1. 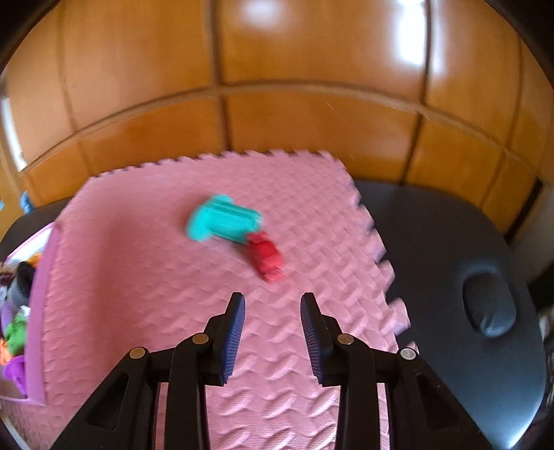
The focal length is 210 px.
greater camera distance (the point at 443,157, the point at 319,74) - the point at 443,157
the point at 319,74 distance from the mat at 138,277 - 40 cm
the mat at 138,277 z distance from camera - 20 cm
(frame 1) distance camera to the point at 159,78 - 26 cm
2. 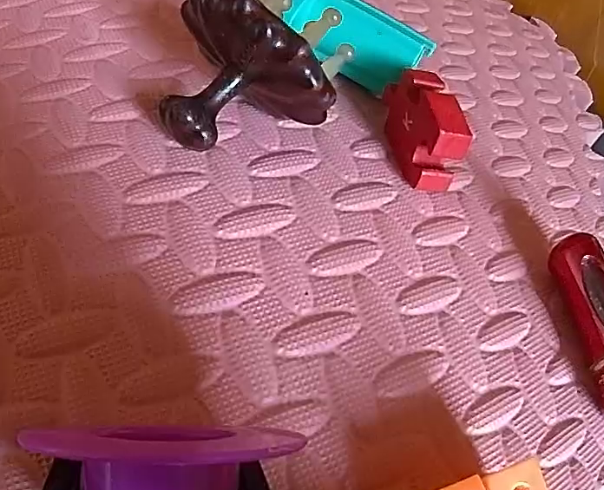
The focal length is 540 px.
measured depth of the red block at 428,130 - 19 cm
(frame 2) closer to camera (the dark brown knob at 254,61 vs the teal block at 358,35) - the dark brown knob
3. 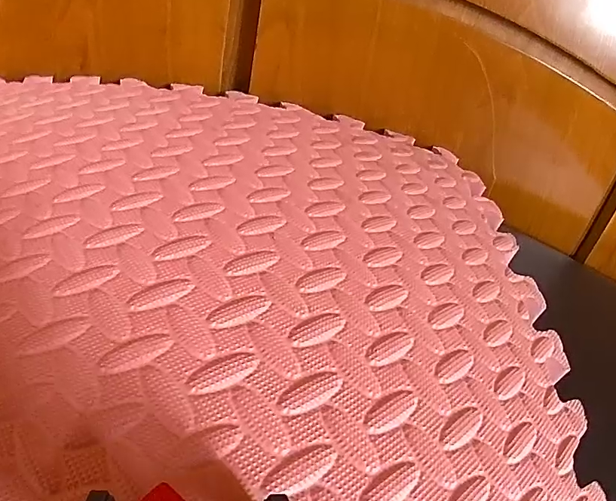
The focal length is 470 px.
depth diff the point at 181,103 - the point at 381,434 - 19 cm
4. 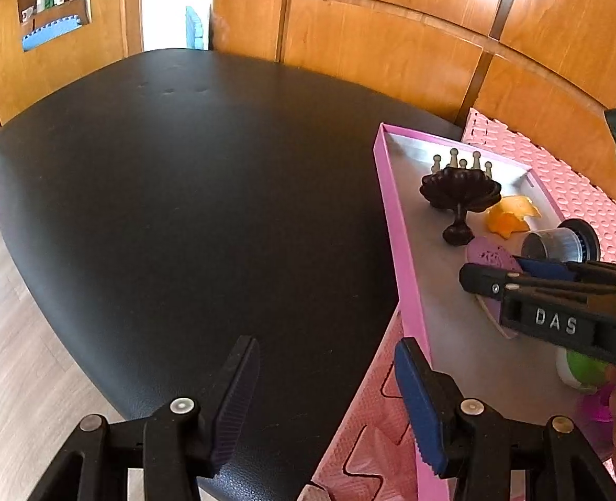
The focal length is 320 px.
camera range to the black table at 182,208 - 27 cm
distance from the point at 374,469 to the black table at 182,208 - 25 cm
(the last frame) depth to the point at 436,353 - 17 cm
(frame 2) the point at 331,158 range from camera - 21 cm
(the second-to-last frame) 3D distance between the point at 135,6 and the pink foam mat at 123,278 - 29 cm
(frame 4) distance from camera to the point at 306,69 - 56 cm
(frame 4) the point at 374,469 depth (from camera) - 13 cm
